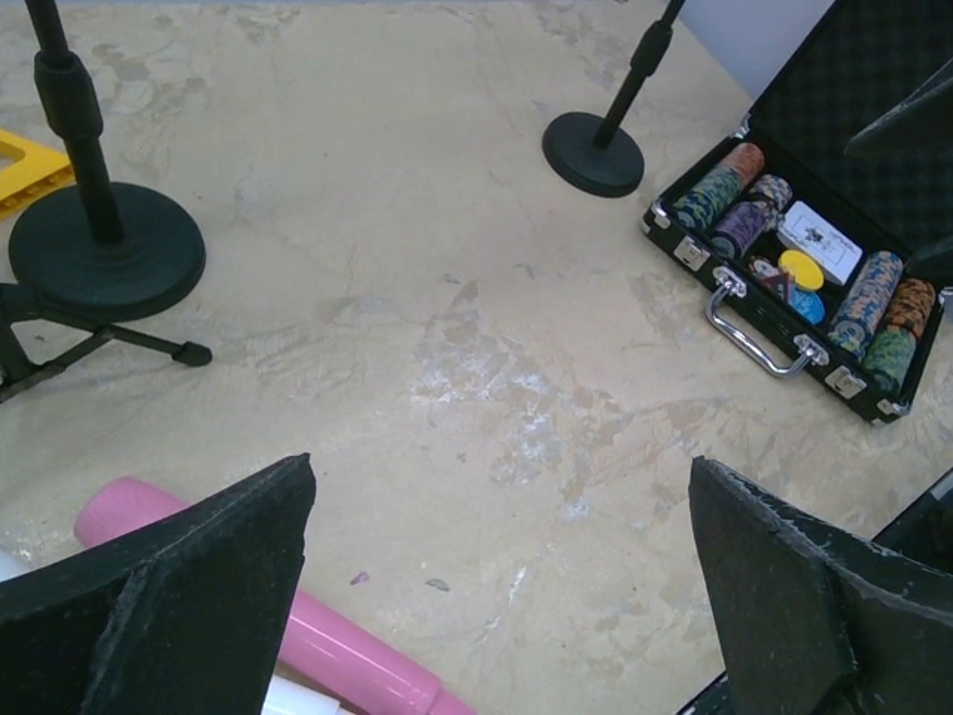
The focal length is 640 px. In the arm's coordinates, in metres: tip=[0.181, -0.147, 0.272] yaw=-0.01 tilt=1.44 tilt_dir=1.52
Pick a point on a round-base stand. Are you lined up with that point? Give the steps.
Round-base stand: pixel (115, 282)
Where the gripper would land, going straight down: (372, 647)
Gap right in the image ≈ -0.189 m
Gap up in the image ≈ 0.205 m
Image right, in the arm's axes = (cos(yaw), sin(yaw)) = (cos(-0.01), sin(-0.01)) = (1.000, -0.010)
Image up, in the arm's axes = (-sin(yaw), cos(yaw)) = (0.010, 1.000)
Move = gap right · image right + gap up · image up = -0.189 · (1.000, -0.010) + 0.205 · (0.010, 1.000) = (-0.187, 0.207) m
Target = tip + move = (0.181, -0.147) + (-0.187, 0.207) = (-0.006, 0.060) m
Distance to move = √((-0.187)² + 0.207²) = 0.279 m
Lined up (within 0.02 m)? 0.279 ≥ 0.02, so no
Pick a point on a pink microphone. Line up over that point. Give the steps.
Pink microphone: pixel (329, 648)
Where the gripper would land, going straight down: (372, 647)
Gap right in the image ≈ -0.022 m
Gap up in the image ≈ -0.002 m
Image right, in the arm's axes = (cos(yaw), sin(yaw)) = (cos(-0.01), sin(-0.01)) = (1.000, -0.010)
Image up, in the arm's axes = (-sin(yaw), cos(yaw)) = (0.010, 1.000)
Move = gap right · image right + gap up · image up = -0.022 · (1.000, -0.010) + (-0.002) · (0.010, 1.000) = (-0.022, -0.002) m
Target = tip + move = (0.181, -0.147) + (-0.022, -0.002) = (0.159, -0.149) m
Distance to move = √((-0.022)² + (-0.002)²) = 0.022 m
Already lined up (within 0.02 m)? 0.022 ≥ 0.02, so no
